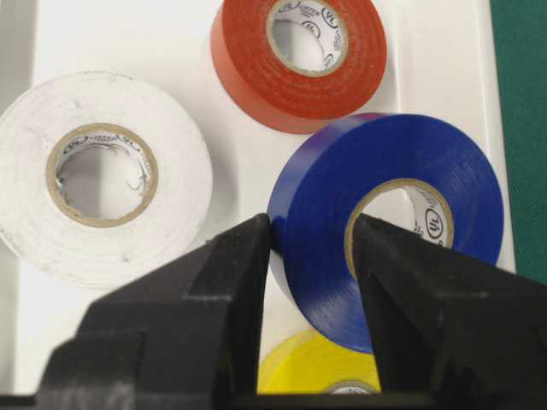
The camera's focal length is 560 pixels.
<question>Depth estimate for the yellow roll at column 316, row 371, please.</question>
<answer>20.8 cm from the camera.</answer>
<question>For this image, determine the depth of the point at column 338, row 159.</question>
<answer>About 14.2 cm from the camera.</answer>
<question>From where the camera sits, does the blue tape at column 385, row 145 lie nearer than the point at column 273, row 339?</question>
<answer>yes</answer>
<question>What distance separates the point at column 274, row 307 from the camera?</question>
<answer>Looks like 22.6 cm.</answer>
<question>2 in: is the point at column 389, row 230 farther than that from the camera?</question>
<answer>yes</answer>
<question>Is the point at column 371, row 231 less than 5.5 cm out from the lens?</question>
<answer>no</answer>
